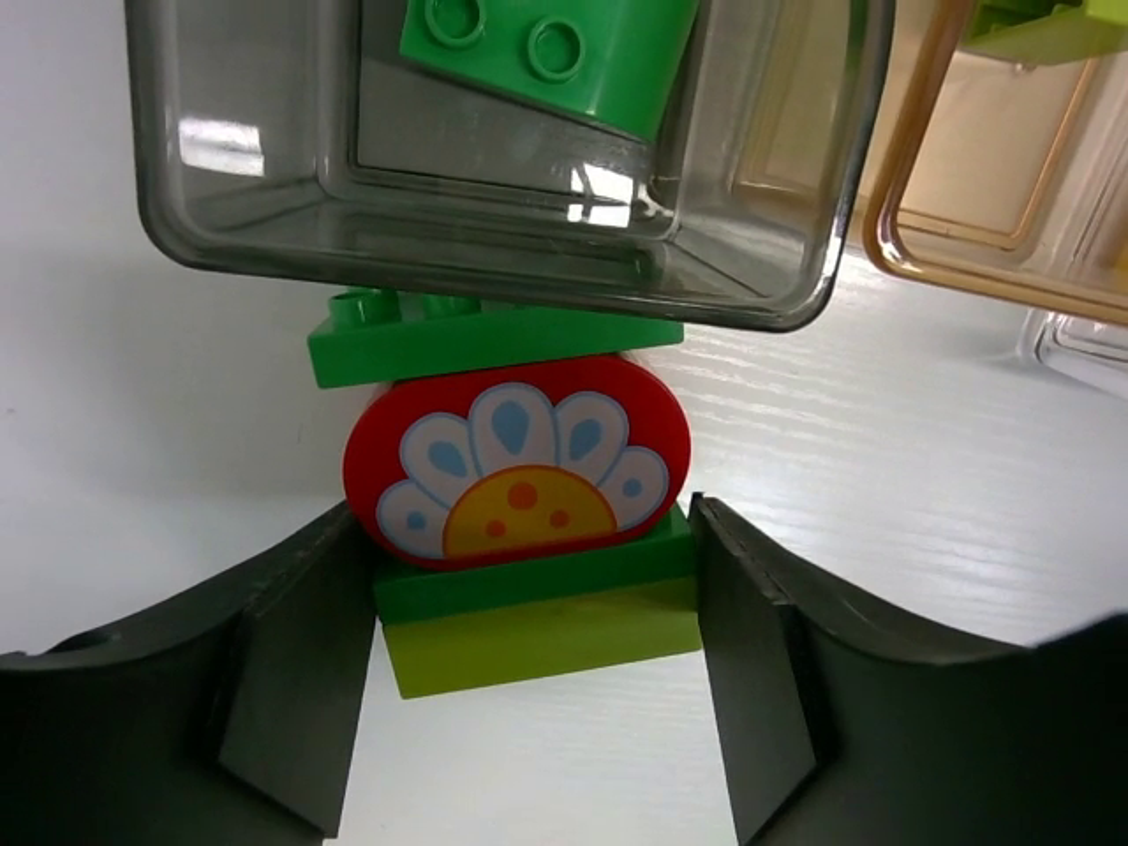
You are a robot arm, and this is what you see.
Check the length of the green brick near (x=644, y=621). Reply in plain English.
At its longest, the green brick near (x=644, y=621) measures roughly 5.9 centimeters.

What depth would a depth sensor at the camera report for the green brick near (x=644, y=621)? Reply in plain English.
The depth of the green brick near (x=644, y=621) is 13.5 centimeters.

